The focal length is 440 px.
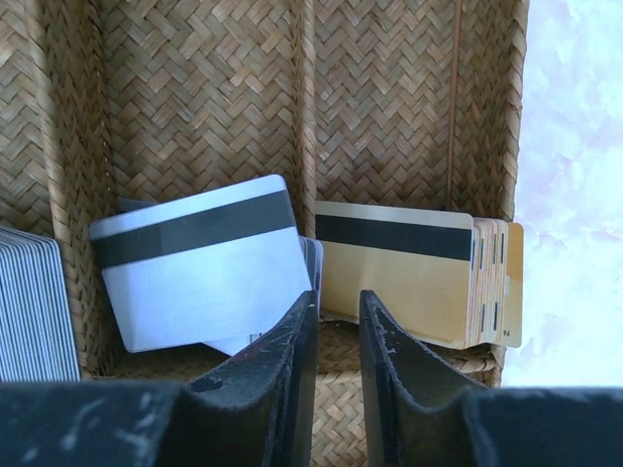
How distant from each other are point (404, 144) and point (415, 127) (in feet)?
0.034

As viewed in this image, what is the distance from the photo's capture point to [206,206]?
6.50 inches

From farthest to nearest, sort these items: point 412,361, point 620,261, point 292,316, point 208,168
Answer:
point 620,261 > point 208,168 > point 292,316 > point 412,361

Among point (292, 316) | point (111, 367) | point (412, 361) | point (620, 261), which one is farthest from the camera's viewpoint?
point (620, 261)

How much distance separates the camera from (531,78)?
22.5 centimetres

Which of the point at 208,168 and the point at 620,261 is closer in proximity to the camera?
the point at 208,168

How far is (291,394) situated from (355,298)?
0.382 feet

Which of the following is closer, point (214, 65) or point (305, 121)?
point (305, 121)

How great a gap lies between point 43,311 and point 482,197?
18.1 cm

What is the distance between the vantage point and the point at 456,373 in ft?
0.258

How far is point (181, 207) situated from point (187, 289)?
3.1 cm

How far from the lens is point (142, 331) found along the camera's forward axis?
0.172m

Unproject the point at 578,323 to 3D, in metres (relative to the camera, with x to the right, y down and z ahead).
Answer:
(0.168, 0.057, 0.260)

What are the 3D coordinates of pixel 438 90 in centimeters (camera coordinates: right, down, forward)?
(6.5, -7.3, 21.6)

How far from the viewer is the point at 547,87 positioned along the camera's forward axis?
228 mm

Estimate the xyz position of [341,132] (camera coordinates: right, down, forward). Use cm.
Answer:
(1.5, -5.0, 21.5)

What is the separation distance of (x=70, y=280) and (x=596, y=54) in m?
0.275

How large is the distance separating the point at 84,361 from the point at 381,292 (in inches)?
4.61

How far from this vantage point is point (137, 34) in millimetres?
197

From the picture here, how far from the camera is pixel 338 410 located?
248 millimetres

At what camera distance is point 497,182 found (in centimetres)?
18.0

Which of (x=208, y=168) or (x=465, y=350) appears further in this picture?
(x=208, y=168)

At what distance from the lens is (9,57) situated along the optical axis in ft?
0.639
